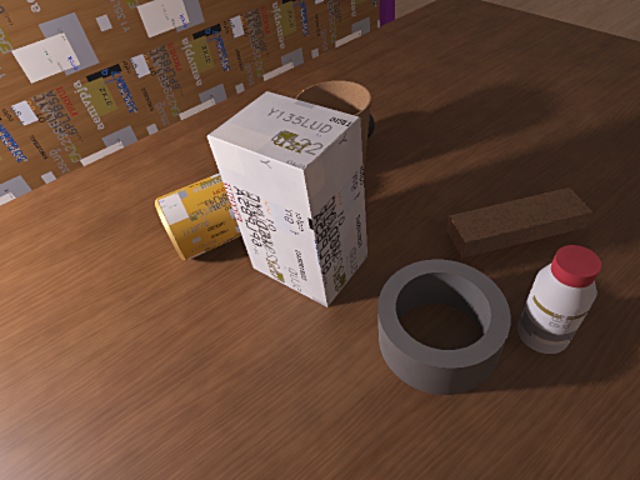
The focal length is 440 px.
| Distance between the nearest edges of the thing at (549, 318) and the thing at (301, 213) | 6 inches |
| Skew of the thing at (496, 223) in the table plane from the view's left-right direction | 12 deg |
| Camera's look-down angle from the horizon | 47 deg |
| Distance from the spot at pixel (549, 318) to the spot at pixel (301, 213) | 8 inches |
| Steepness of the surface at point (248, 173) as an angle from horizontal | 90 deg |
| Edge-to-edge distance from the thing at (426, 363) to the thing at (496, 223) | 2 inches |
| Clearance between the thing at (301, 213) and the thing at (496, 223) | 4 inches |
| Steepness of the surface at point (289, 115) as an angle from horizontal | 0 deg |
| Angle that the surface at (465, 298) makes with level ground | 90 deg |
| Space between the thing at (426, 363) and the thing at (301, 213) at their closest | 2 inches |
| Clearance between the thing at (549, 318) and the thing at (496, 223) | 3 inches |
